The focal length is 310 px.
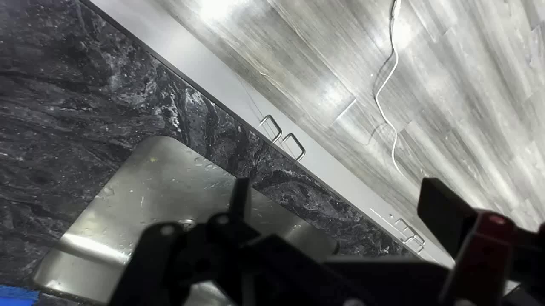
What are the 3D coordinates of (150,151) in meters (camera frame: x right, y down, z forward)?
(-0.201, -0.004, 0.504)

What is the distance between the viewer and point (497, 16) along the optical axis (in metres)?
1.57

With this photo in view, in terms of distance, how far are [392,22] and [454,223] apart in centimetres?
151.0

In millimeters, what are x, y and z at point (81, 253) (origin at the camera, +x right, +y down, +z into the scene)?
(-408, 211, 662)

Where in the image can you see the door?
(336, 169)

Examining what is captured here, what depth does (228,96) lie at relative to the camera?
724 mm

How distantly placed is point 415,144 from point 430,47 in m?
0.56

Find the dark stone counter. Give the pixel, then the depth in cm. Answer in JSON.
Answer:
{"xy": [107, 106], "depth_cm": 45.0}

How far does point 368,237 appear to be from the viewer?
75.8 cm

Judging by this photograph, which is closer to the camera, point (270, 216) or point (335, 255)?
point (270, 216)

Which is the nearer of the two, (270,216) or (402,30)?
(270,216)

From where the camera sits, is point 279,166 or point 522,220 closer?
point 279,166

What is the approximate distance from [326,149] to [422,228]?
109.0cm

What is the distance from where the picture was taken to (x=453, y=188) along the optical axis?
214.0 cm

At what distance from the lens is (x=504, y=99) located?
73.16 inches

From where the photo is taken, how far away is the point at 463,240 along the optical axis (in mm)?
126

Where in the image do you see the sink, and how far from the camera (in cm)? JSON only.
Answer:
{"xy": [170, 182], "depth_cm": 70.1}

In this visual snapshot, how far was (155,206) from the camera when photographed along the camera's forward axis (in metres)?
0.72

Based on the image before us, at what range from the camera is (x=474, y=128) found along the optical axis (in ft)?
6.26

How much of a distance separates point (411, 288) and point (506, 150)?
8.270 ft
